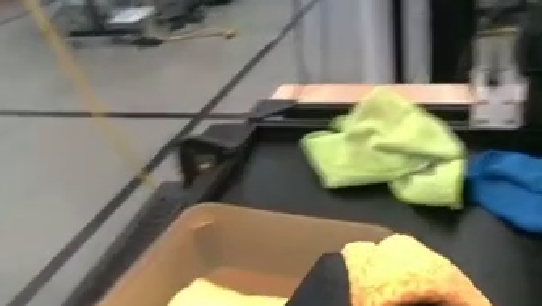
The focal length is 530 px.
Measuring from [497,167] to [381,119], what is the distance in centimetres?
13.2

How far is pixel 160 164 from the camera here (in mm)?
2535

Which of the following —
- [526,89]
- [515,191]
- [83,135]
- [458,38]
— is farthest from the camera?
[83,135]

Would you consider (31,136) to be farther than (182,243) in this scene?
Yes

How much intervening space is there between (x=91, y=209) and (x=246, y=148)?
1.78 meters

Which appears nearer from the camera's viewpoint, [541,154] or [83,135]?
[541,154]

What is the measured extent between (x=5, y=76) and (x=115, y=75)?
0.96 metres

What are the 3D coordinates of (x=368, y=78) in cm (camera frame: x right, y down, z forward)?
(40.2, -30.3, 216.1)

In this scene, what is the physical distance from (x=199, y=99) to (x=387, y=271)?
3116mm

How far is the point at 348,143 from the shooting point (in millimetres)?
577

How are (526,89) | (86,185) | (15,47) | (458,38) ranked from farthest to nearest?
(15,47)
(86,185)
(458,38)
(526,89)

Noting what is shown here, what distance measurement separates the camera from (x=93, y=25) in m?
4.56

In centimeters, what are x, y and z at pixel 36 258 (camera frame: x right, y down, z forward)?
(-89.8, 40.6, 203.0)

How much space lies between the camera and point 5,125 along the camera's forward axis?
325.7 cm

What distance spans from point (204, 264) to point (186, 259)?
2.5cm

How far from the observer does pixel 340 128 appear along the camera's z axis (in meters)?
0.64

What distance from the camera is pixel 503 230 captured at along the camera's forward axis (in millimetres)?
469

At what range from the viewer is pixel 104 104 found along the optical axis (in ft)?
10.89

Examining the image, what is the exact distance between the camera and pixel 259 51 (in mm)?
3754

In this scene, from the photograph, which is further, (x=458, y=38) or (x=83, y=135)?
(x=83, y=135)

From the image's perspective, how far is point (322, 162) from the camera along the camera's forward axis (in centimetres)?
58.9

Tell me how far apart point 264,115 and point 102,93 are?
2988 mm

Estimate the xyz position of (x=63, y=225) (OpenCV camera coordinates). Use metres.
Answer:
(-0.854, 0.304, 2.197)
